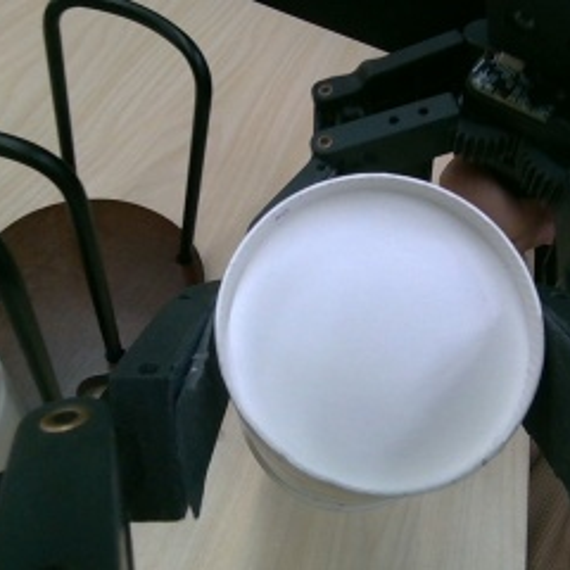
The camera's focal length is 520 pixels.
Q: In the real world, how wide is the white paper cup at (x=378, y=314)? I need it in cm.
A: ~5.1 cm
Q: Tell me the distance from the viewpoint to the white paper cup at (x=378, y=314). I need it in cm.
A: ~8.3 cm
